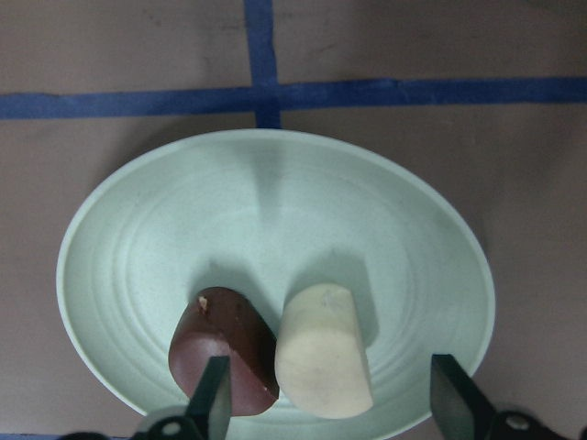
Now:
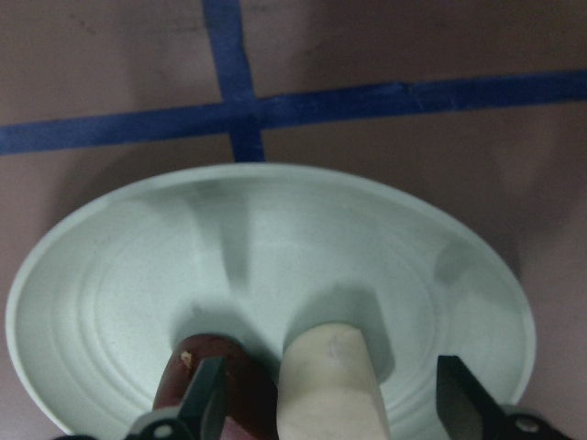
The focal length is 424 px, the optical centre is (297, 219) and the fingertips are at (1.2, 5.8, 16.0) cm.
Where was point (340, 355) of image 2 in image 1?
[332, 305]
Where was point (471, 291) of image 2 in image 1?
[446, 263]
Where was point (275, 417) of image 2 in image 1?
[273, 364]
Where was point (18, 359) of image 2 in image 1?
[63, 300]
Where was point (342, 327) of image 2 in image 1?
[335, 287]
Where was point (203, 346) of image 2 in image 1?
[216, 295]
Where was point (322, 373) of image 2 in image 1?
[316, 318]
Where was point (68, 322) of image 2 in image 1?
[104, 269]
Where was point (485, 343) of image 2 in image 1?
[455, 309]
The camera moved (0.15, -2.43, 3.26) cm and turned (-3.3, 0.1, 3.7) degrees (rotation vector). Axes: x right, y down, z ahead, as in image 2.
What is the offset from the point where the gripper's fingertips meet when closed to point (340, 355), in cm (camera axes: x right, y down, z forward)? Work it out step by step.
Same point in image 1: (332, 305)
Lens distortion: small
Without the rotation = (332, 305) rotated by (3.3, -0.1, -3.7) degrees = (336, 277)
Disparity in y = 277 − 355 = -78 px
Pixels from centre = 277 − 219 = 58 px
Depth = (focal length × move down − pixels from centre × move ahead) ÷ disparity = (424 × (-2.43) − 58 × 3.26) ÷ (-78) = (-1030.32 − 189.08) ÷ (-78) = -1219.4 ÷ (-78) = 15.6 cm
Right of the camera = (x − centre x) × depth ÷ focal length = (340 − 297) × 15.6 ÷ 424 = 1.6 cm
Down from the camera = (y − centre y) × depth ÷ focal length = (355 − 219) × 15.6 ÷ 424 = 5.0 cm
Offset = (right, down, depth) − fingertips = (1.6, 5.0, 15.6) − (1.2, 5.8, 16.0) = (0.4, -0.8, -0.4) cm
Between the fingers? yes
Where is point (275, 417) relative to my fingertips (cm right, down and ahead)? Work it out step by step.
Same point in image 1: (273, 364)
Lens distortion: small
Without the rotation = (273, 364) rotated by (3.3, -0.1, -3.7) degrees = (281, 338)
Disparity in y = 338 − 417 = -79 px
Pixels from centre = 338 − 219 = 119 px
Depth = (focal length × move down − pixels from centre × move ahead) ÷ disparity = (424 × (-2.43) − 119 × 3.26) ÷ (-79) = (-1030.32 − 387.94) ÷ (-79) = -1418.26 ÷ (-79) = 18.0 cm
Right of the camera = (x − centre x) × depth ÷ focal length = (275 − 297) × 18.0 ÷ 424 = -0.9 cm
Down from the camera = (y − centre y) × depth ÷ focal length = (417 − 219) × 18.0 ÷ 424 = 8.4 cm
Offset = (right, down, depth) − fingertips = (-0.9, 8.4, 18.0) − (1.2, 5.8, 16.0) = (-2.1, 2.6, 2.0) cm
Between the fingers? no
